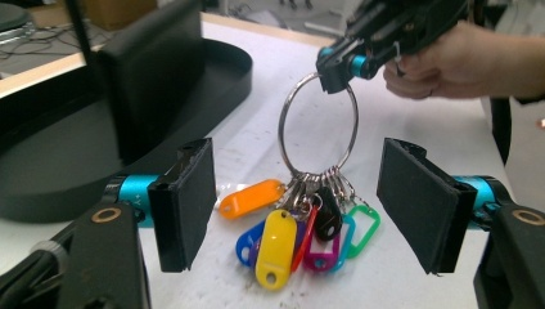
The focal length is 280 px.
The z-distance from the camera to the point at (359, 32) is 0.22m.
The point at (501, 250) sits 0.06m from the camera.
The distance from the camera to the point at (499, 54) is 0.24m.
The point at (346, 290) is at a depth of 0.17m.
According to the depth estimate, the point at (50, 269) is 0.06m from the camera.
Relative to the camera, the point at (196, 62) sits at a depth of 0.33m.
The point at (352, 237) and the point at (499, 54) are 0.21m apart.
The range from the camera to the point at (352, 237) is 0.19m.
